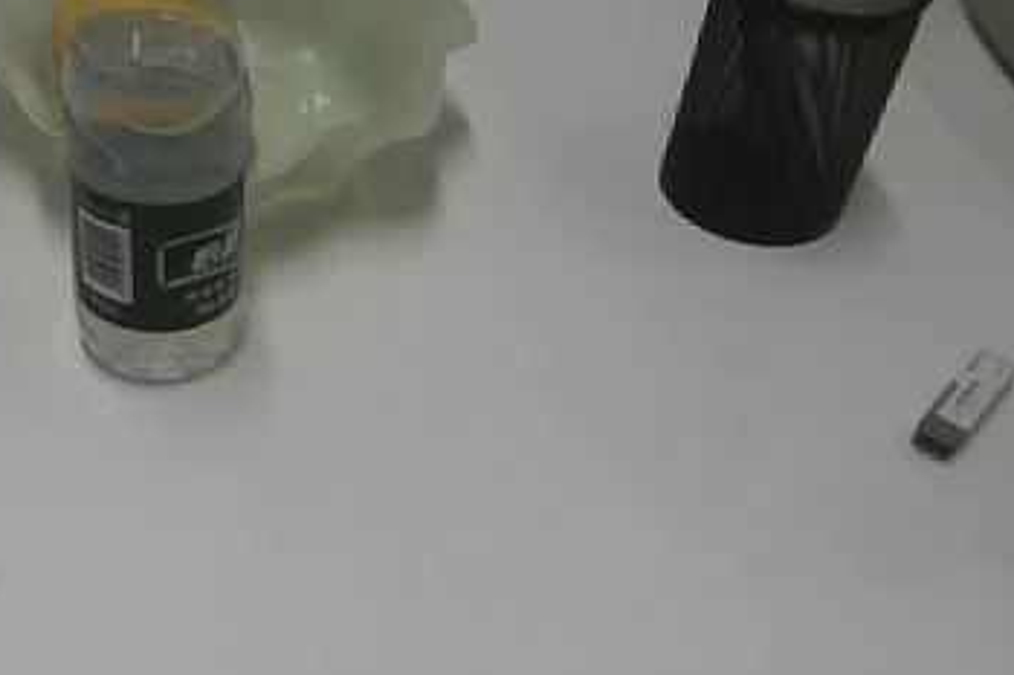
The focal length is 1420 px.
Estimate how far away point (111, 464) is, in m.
0.48
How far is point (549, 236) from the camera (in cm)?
58.0
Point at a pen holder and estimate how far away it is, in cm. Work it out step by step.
Position in the image: (766, 94)
Edge pixels: (699, 41), (878, 116)
Size in pixels = sqrt((878 - 699)**2 + (116 - 41)**2) = 194 px
Real size ~ 7.4 cm
Depth = focal length * real size / size in pixels = 1420 * 7.4 / 194 = 54.2 cm
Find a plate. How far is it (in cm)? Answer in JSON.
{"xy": [360, 65], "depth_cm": 63.5}
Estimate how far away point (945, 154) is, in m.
0.64
